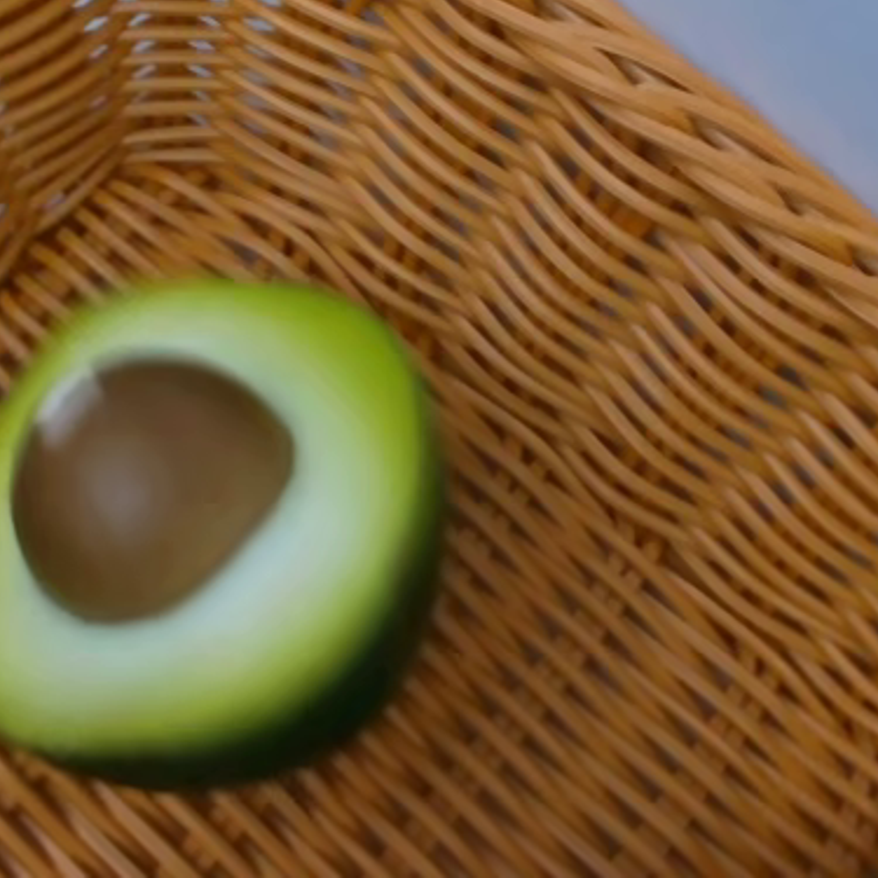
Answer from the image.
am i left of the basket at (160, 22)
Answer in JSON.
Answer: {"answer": false}
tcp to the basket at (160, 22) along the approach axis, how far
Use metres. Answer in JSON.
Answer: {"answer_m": 0.110}
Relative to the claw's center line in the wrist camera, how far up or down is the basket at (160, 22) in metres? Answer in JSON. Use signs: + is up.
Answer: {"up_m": 0.036}
